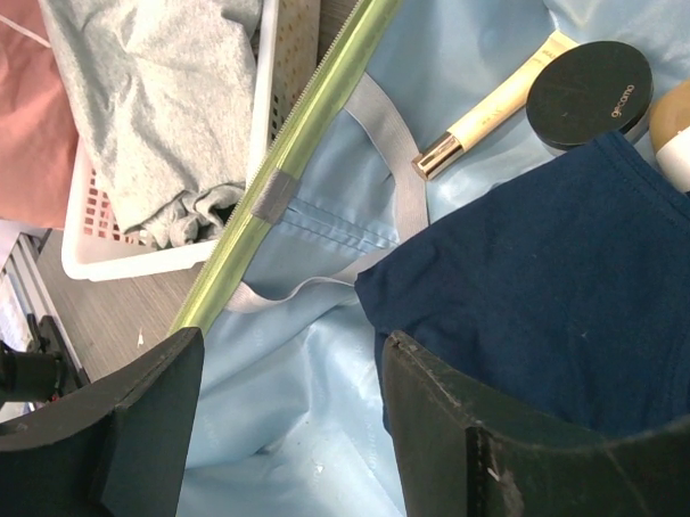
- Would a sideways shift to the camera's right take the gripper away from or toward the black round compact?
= toward
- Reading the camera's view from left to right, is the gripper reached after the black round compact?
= no
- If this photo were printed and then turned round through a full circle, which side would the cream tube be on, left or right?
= right
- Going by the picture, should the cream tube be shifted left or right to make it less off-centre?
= left
